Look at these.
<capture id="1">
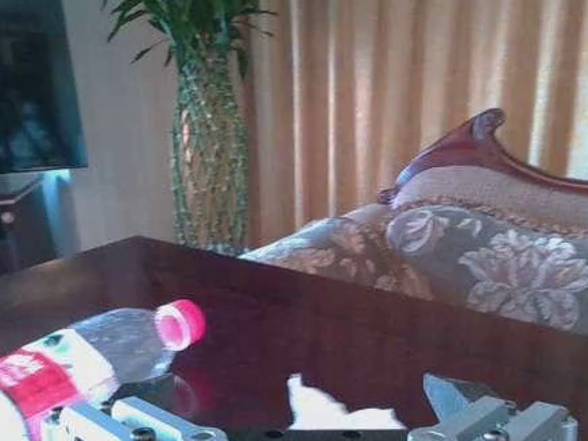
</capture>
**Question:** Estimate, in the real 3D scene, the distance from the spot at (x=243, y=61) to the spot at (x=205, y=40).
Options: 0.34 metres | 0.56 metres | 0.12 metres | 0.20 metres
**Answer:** 0.20 metres

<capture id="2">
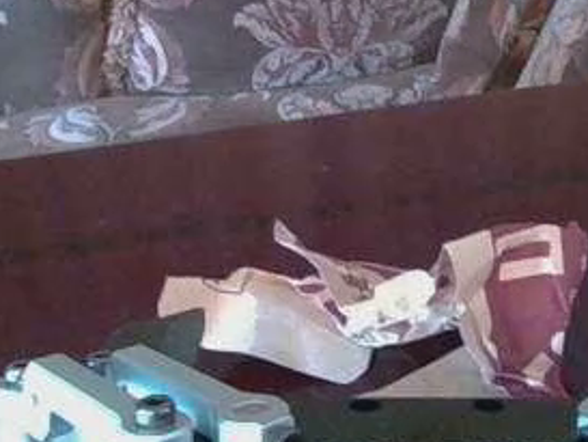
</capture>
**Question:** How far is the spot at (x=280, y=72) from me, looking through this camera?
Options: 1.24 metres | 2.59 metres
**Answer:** 1.24 metres

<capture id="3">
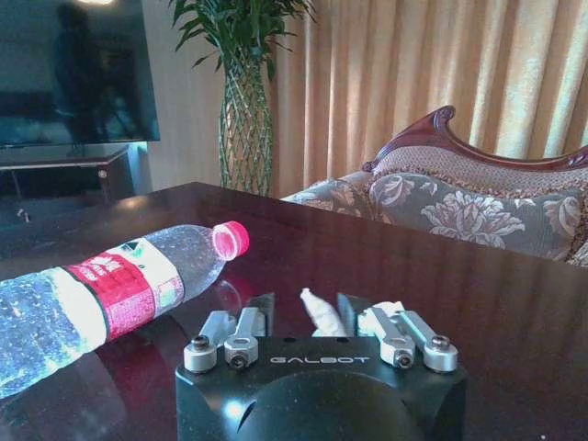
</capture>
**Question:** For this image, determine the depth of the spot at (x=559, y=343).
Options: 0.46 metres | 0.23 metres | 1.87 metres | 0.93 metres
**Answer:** 0.23 metres

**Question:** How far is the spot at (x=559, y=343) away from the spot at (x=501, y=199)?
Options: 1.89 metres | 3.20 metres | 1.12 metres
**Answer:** 1.12 metres

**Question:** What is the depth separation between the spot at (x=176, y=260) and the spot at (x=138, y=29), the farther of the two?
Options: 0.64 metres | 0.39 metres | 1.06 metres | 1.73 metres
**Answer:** 1.73 metres

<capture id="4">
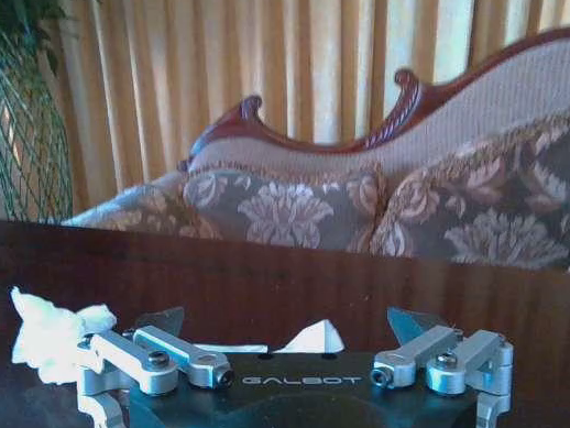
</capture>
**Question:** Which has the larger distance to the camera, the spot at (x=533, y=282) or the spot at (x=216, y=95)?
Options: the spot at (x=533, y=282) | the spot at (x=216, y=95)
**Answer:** the spot at (x=216, y=95)

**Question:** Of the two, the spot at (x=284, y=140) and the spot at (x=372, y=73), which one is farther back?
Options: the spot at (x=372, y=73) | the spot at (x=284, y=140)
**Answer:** the spot at (x=372, y=73)

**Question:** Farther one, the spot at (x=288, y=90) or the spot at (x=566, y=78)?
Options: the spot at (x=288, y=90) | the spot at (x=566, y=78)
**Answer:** the spot at (x=288, y=90)

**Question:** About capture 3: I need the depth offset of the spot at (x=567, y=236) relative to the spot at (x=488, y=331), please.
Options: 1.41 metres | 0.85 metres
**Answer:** 0.85 metres

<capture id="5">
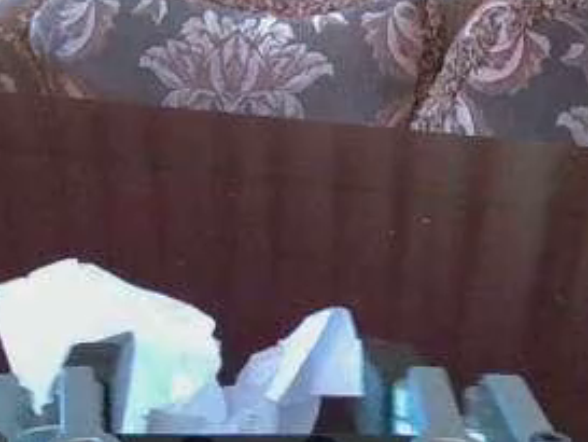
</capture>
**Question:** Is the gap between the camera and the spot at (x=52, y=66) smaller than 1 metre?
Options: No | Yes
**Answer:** No

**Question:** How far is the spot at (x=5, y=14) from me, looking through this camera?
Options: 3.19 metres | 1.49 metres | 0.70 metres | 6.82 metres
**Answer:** 1.49 metres

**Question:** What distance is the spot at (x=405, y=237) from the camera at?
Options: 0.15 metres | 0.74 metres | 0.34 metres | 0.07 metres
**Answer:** 0.34 metres

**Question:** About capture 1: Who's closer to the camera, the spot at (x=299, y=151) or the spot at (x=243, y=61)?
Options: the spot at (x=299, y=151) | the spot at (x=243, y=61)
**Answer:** the spot at (x=243, y=61)

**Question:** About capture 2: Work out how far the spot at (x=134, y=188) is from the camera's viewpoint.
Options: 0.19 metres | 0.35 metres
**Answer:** 0.35 metres

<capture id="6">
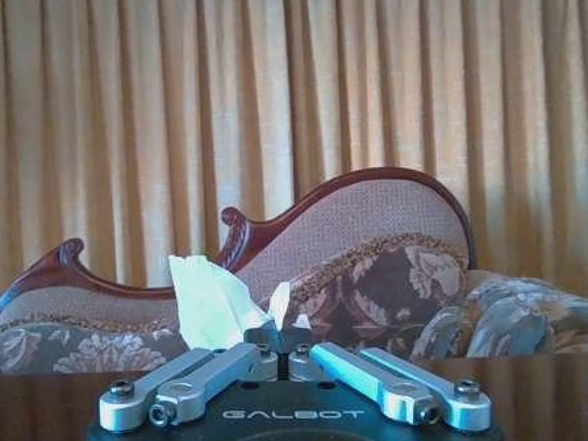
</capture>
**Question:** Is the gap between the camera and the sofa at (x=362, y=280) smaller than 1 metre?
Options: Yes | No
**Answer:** No

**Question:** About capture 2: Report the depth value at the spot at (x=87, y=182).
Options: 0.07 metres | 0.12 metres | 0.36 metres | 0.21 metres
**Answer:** 0.36 metres

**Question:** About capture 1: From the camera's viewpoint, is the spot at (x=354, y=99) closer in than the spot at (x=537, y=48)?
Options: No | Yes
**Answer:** No

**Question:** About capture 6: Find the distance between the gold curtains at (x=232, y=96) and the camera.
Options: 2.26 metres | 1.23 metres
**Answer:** 2.26 metres

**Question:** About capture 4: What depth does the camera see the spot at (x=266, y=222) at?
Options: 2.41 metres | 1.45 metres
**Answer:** 1.45 metres

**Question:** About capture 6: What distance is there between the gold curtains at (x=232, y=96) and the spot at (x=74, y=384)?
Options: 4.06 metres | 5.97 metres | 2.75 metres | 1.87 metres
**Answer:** 1.87 metres

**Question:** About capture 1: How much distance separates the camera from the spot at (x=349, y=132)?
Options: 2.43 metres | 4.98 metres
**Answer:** 2.43 metres

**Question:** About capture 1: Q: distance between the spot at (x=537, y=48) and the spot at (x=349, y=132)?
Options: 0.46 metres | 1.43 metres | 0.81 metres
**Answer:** 0.81 metres

